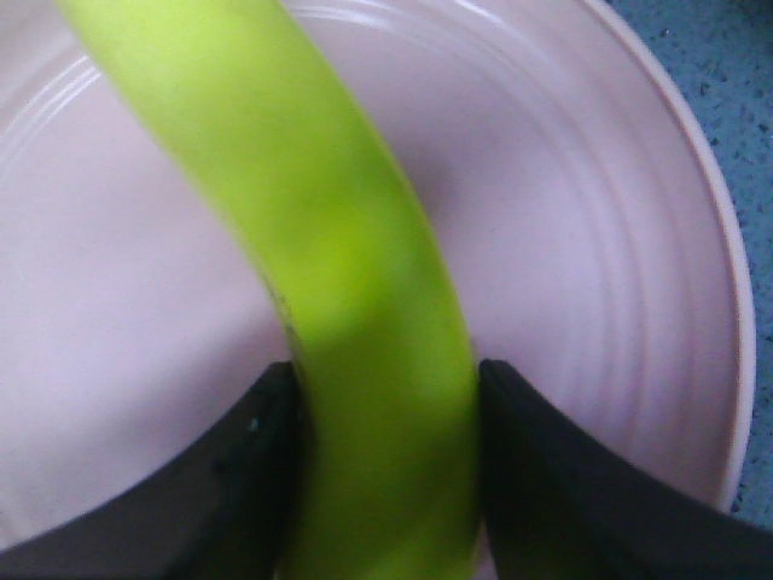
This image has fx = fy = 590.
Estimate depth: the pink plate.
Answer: 144 millimetres
